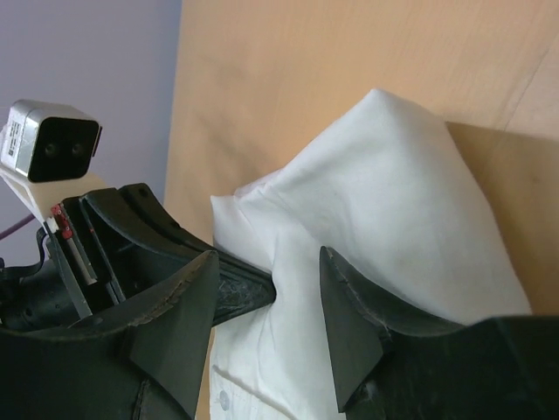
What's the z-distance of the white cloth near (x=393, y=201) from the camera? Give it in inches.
The camera is 4.1 in from the white cloth near (x=393, y=201).
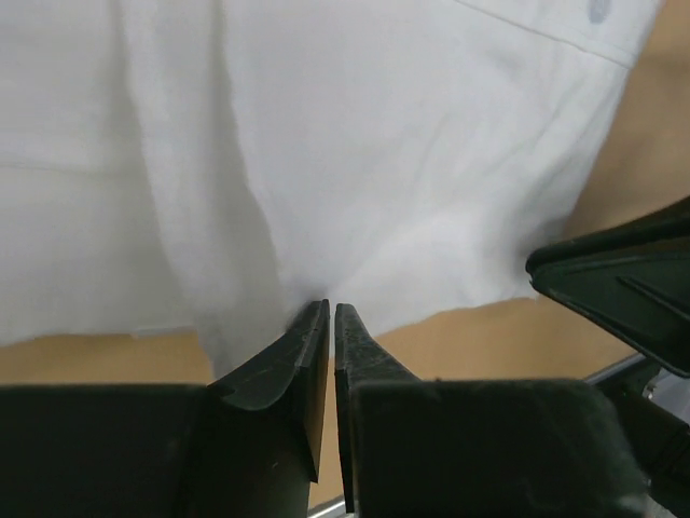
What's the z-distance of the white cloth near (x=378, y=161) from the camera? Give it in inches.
The camera is 6.0 in from the white cloth near (x=378, y=161).
